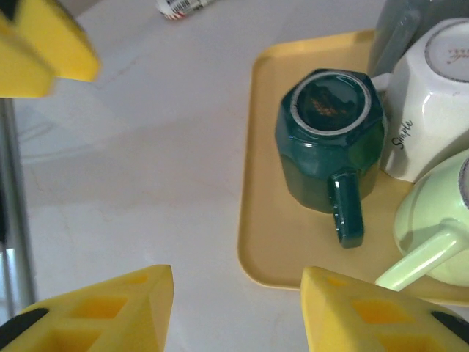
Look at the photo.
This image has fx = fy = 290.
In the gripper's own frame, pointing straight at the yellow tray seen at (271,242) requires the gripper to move down.
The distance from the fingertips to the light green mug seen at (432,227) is 134 mm.
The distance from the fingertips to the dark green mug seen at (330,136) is 110 mm.
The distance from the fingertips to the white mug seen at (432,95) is 161 mm.
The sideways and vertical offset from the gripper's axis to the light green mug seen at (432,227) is 113 mm to the right and 29 mm down.
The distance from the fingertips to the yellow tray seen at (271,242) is 179 mm.
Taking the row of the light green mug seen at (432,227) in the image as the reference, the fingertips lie below it.
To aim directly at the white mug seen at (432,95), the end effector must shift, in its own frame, up.
